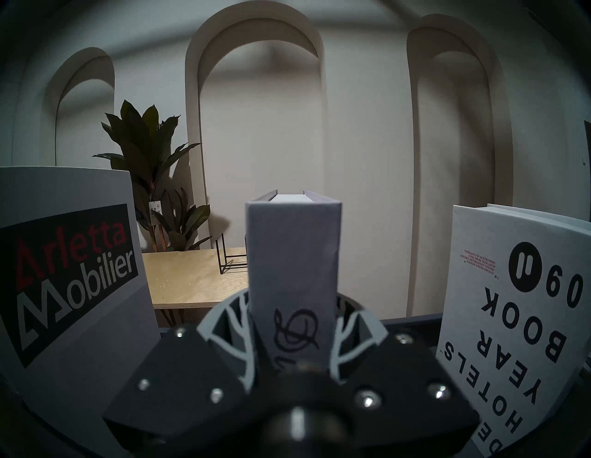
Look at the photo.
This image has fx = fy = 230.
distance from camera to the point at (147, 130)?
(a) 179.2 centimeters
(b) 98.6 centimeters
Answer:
(b)
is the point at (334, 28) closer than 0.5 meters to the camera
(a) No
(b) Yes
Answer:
(a)
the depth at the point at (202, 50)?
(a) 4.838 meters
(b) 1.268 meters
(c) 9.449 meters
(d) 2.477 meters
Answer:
(b)
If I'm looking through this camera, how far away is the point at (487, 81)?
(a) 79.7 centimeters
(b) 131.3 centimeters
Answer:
(b)
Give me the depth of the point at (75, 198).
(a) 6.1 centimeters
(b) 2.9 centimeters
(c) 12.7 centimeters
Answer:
(c)
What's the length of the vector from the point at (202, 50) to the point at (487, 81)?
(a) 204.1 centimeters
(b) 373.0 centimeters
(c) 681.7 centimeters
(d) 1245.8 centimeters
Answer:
(a)
